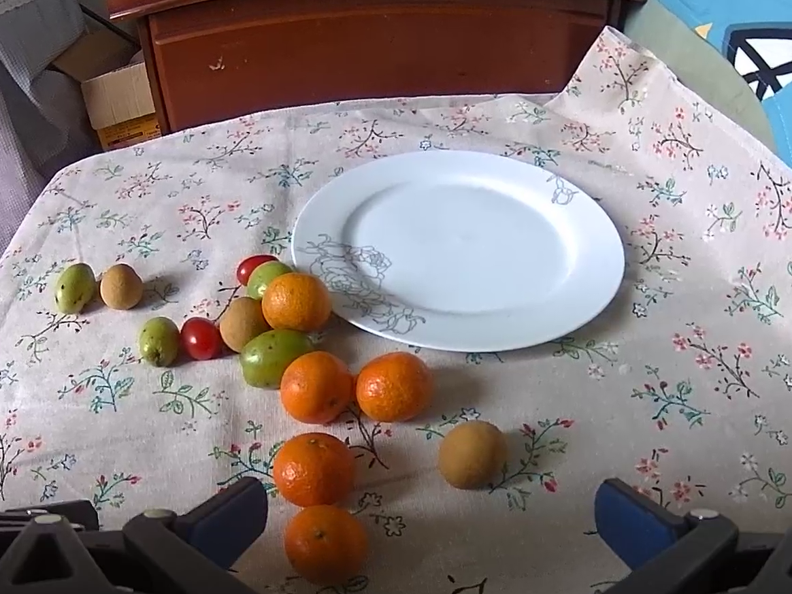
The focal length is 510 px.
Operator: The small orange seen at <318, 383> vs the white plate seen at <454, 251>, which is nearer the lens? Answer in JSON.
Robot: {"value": "small orange"}
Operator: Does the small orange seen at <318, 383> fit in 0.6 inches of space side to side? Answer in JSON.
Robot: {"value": false}
